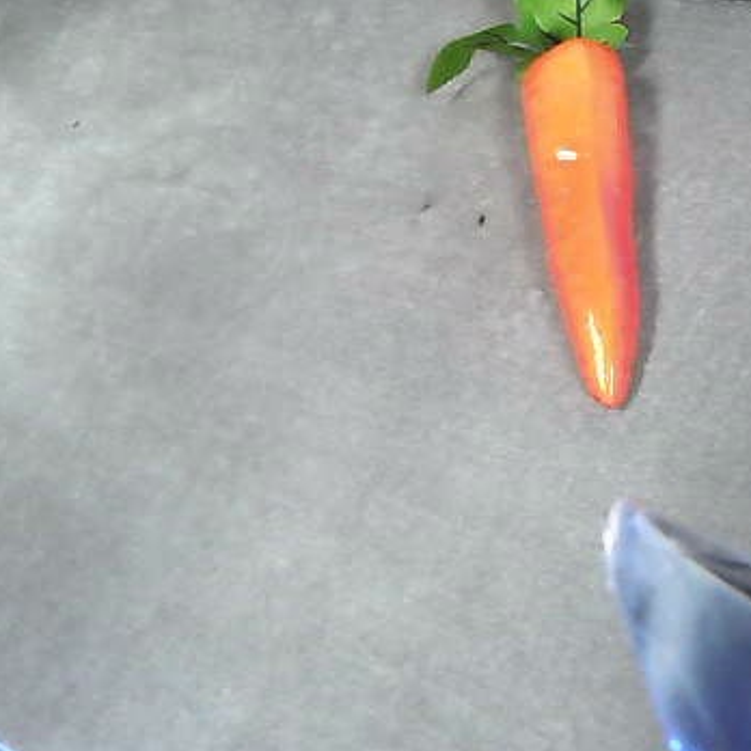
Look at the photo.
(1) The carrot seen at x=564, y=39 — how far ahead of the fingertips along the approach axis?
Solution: Around 282 millimeters.
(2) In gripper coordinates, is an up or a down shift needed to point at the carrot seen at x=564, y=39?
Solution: Up.
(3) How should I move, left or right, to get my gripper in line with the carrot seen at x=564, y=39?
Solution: Right.
